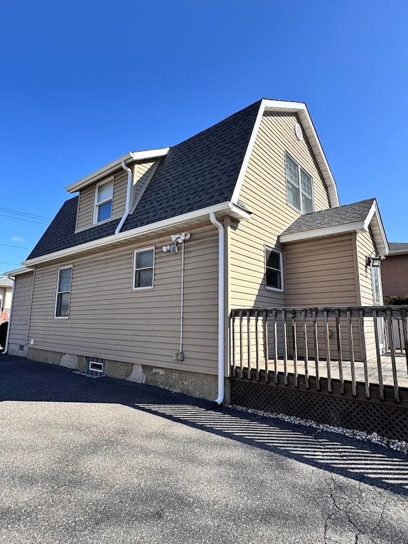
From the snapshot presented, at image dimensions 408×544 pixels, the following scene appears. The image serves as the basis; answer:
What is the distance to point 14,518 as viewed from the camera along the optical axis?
2.07 meters

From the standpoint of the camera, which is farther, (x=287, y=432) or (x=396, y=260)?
(x=396, y=260)

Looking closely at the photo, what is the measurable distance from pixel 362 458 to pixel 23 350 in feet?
38.5

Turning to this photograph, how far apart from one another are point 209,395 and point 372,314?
310 cm

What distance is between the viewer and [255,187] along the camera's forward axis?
6602mm

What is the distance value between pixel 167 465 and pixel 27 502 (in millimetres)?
1208

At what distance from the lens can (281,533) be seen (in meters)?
1.98

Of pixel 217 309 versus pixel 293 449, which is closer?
pixel 293 449

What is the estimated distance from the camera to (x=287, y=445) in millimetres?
3475

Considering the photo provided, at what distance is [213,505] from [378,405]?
262cm

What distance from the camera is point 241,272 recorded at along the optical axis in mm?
5797

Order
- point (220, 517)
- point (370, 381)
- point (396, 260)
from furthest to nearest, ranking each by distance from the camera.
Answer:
point (396, 260) > point (370, 381) > point (220, 517)

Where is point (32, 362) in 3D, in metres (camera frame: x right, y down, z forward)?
(-5.75, 3.03, 9.73)

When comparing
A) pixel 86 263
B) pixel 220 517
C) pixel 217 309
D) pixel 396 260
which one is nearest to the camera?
pixel 220 517

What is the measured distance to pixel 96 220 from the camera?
8867 mm

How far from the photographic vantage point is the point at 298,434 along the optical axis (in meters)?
3.82

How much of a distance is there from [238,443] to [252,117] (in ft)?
22.2

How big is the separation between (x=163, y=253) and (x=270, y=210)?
2.82m

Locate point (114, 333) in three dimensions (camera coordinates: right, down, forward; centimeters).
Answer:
(-228, 157, 737)

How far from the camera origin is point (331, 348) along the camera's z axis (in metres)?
6.48

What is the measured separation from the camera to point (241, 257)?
582 centimetres

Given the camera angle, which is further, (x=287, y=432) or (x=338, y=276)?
(x=338, y=276)

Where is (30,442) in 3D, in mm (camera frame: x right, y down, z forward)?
(-2079, 2041, 3465)
